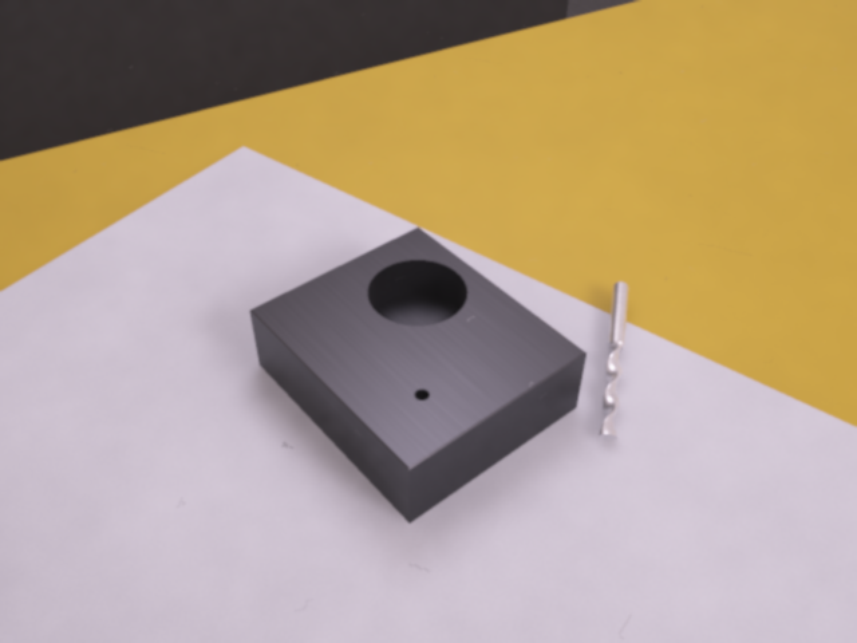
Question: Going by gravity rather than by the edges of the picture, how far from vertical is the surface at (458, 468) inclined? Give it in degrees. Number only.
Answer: 0

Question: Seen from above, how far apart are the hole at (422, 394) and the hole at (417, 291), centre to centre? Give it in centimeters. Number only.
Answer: 4

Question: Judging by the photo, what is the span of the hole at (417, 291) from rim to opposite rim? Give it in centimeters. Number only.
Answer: 3

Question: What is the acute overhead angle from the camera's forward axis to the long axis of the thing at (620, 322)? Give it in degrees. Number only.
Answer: 12

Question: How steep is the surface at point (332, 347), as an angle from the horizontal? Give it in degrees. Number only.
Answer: 0

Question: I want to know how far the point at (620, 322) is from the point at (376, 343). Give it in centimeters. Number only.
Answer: 9

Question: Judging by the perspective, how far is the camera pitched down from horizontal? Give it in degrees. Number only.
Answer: 43

